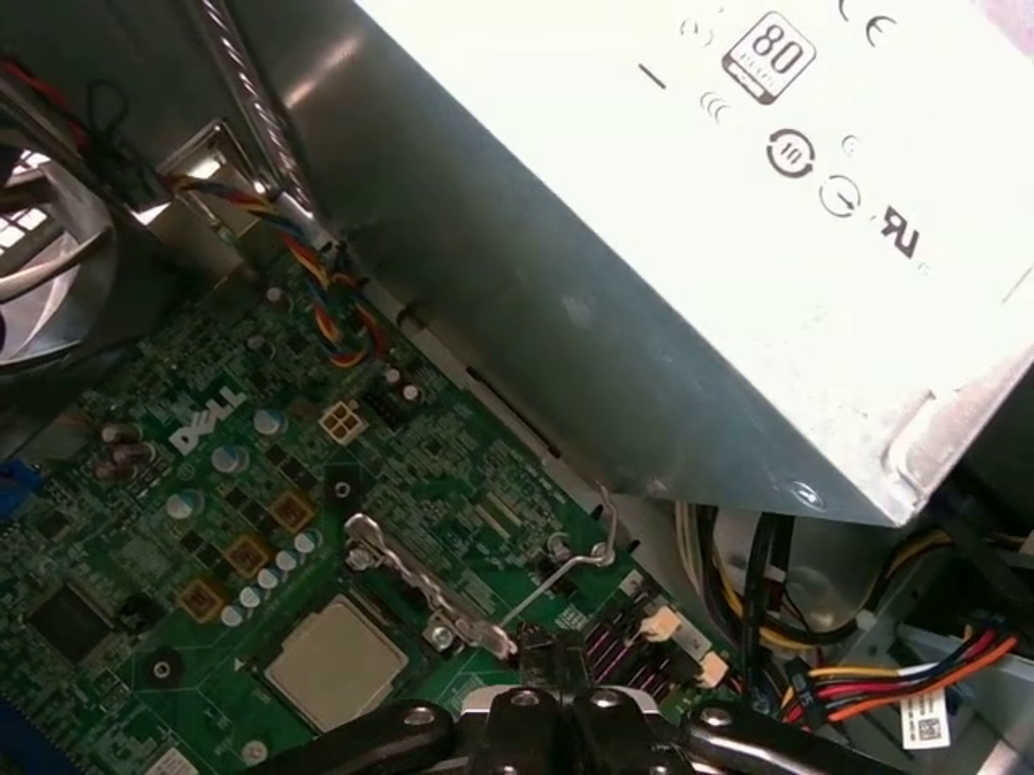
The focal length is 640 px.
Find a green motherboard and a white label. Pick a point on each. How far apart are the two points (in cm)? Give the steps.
Green motherboard: at (191, 628), depth ≈ 19.7 cm
White label: at (924, 714), depth ≈ 18.2 cm
Difference across the image ≈ 22.0 cm
Depth difference = 19.7 - 18.2 = 1.5 cm
Distance = √(difference across the image² + depth difference²) = √(22.0² + 1.5²) = 22.1 cm
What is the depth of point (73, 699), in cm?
19.0
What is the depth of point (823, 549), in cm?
23.6
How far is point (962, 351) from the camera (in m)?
0.08
